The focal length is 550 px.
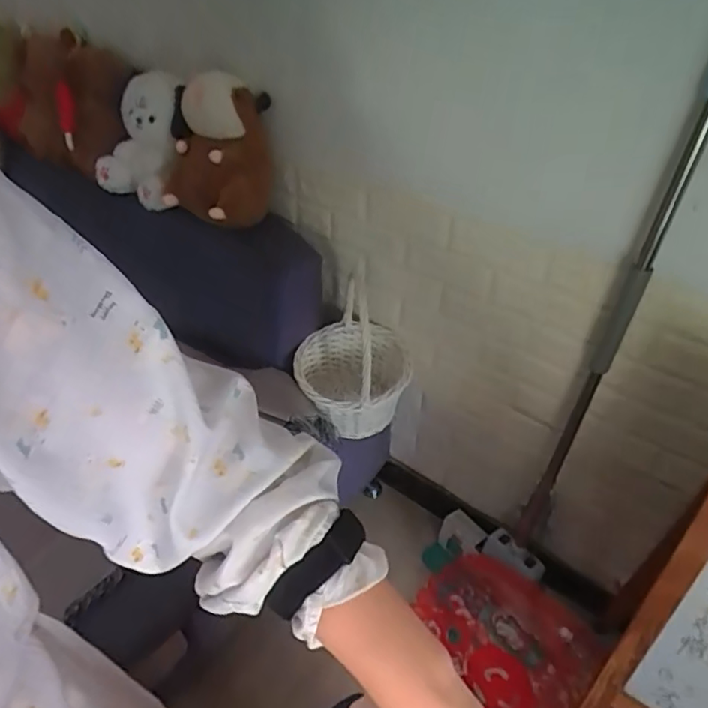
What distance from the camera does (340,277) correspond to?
122.7cm

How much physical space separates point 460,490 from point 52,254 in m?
1.261

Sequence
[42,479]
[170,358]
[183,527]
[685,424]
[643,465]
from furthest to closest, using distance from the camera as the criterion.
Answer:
[643,465], [685,424], [183,527], [170,358], [42,479]

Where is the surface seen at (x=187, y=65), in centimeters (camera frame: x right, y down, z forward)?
(-34.0, -58.9, 112.9)

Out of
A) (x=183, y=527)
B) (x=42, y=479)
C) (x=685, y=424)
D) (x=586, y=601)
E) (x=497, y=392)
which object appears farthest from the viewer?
(x=586, y=601)

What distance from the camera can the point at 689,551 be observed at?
68.9cm

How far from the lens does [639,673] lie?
2.509 feet

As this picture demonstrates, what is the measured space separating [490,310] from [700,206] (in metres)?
0.388

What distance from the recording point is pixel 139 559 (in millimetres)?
356

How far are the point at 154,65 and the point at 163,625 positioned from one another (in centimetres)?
108.0

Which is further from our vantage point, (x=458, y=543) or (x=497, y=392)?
(x=458, y=543)

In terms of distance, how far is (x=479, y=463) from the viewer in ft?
4.279

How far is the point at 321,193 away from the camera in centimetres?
111.9

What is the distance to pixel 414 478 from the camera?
145.4 centimetres

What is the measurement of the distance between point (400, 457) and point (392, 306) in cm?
44.8

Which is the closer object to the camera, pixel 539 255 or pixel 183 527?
pixel 183 527

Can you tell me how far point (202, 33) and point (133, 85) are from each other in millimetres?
192

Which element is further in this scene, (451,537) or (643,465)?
(451,537)

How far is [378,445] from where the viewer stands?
147.8cm

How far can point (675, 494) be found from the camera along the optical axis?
39.09 inches

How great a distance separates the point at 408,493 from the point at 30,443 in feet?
4.337

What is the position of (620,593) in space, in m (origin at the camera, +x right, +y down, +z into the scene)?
(0.533, 0.479, 1.105)

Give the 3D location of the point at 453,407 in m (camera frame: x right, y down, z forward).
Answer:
(0.227, 0.122, 1.261)
